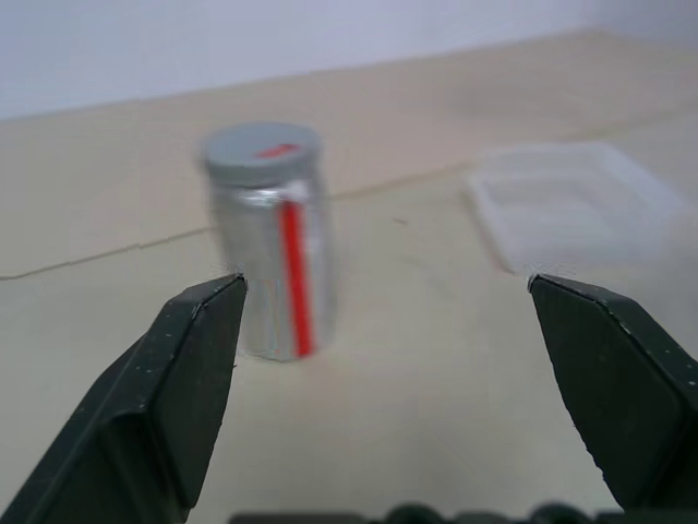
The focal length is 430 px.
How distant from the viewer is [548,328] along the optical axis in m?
0.096

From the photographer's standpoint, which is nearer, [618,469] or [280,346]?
[618,469]

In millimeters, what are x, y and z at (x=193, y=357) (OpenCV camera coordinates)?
(-25, 15, 70)

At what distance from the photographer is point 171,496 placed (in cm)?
6.6

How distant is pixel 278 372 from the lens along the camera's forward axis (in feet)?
0.676

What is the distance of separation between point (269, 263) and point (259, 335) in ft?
0.133

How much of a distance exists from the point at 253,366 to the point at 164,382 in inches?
6.05

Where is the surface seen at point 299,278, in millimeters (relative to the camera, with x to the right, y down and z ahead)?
(-22, 7, 195)

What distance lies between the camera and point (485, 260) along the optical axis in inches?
10.34

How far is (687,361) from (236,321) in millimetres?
82

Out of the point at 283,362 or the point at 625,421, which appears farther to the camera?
the point at 283,362

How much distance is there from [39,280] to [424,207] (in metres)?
0.261

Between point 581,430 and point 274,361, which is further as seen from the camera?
point 274,361

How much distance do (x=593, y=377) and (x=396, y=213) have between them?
240 millimetres

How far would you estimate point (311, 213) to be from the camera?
18.7 centimetres

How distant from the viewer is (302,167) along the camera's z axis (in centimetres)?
17.6

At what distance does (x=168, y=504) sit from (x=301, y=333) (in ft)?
0.466

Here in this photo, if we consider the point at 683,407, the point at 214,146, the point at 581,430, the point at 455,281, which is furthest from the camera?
the point at 455,281

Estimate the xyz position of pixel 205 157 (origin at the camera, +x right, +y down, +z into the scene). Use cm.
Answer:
(-5.7, -4.2, 17.0)

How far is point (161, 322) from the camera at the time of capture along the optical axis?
72mm

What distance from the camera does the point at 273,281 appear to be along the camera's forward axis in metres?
0.193

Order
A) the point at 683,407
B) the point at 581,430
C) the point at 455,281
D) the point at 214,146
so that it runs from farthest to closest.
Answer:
the point at 455,281
the point at 214,146
the point at 581,430
the point at 683,407

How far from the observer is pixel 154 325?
71 mm
